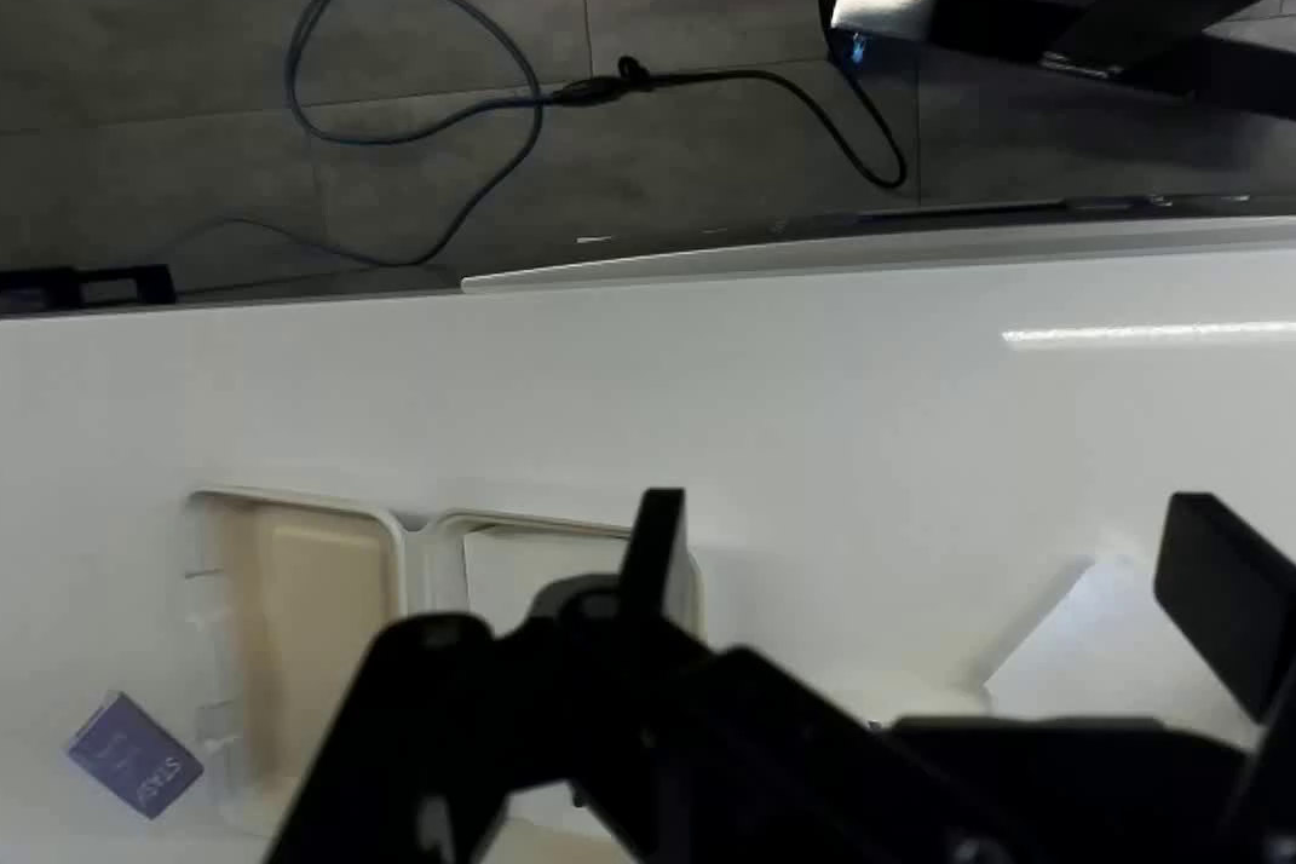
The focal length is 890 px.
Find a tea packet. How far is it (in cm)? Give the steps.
Pixel: (136, 755)
Edges: (89, 718), (179, 798)
Size in pixels = √((179 - 89)² + (798 - 718)²) = 120 px
Actual size ≈ 7.9 cm
Distance from the camera = focal length · actual size / size in pixels = 890 · 7.9 / 120 = 58.6 cm
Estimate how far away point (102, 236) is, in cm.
136.3
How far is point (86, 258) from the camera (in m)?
1.377
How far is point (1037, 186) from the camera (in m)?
1.140
